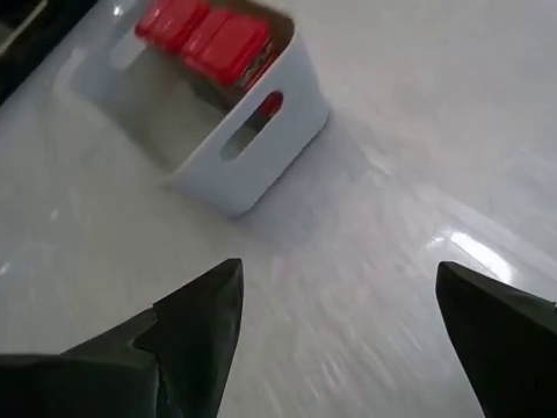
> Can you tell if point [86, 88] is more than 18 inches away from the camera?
Nope.
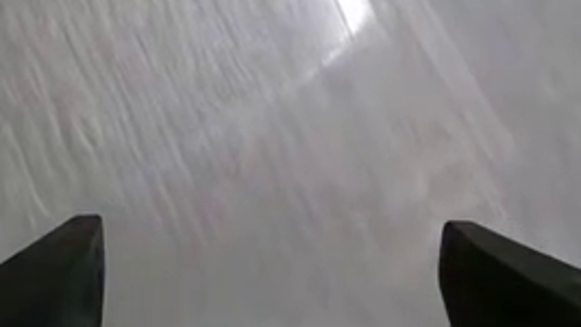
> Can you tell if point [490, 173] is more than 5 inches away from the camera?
Yep.
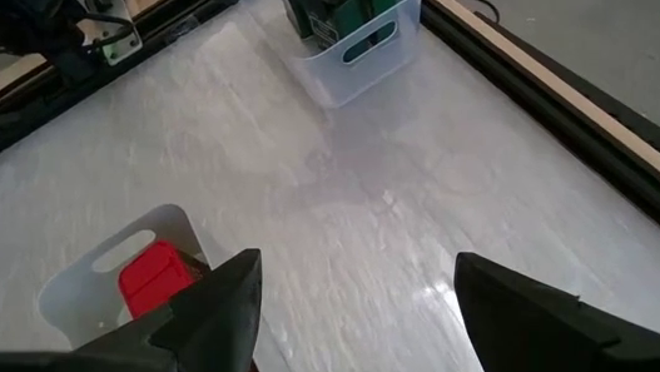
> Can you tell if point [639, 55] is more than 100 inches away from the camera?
Nope.
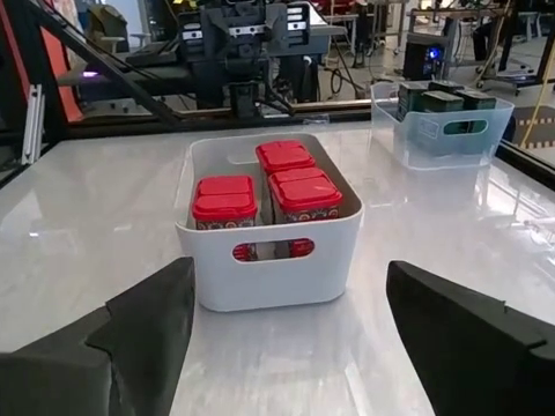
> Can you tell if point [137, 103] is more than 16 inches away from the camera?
Yep.
